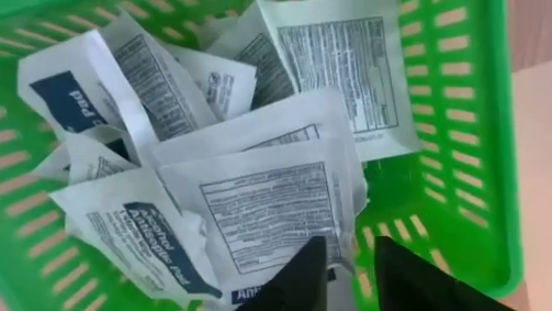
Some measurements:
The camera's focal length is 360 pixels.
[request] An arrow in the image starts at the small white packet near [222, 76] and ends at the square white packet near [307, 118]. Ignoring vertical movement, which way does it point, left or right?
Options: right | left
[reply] right
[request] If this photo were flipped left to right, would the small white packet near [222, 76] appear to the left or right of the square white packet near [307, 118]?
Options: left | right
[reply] right
